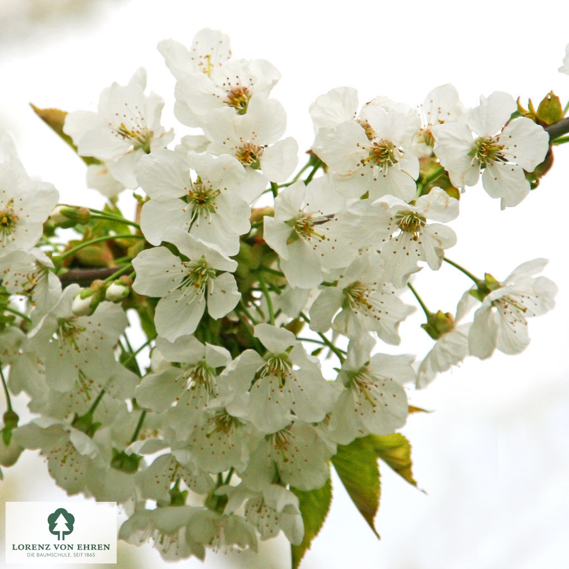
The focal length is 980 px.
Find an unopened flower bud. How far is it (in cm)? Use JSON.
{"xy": [88, 299], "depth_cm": 23.7}
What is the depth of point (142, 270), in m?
0.23
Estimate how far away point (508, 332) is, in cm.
24.0
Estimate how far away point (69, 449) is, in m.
0.26
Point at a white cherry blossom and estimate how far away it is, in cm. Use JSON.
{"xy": [120, 128], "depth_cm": 26.3}
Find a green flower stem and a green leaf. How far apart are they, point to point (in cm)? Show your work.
Green flower stem: at (97, 241), depth ≈ 25.2 cm
Green leaf: at (360, 476), depth ≈ 25.4 cm
Difference in the image plane ≈ 9.1 cm
Depth difference = 25.4 − 25.2 = 0.2 cm
Distance = √(difference in the image plane² + depth difference²) = √(9.1² + 0.2²) = 9.1 cm
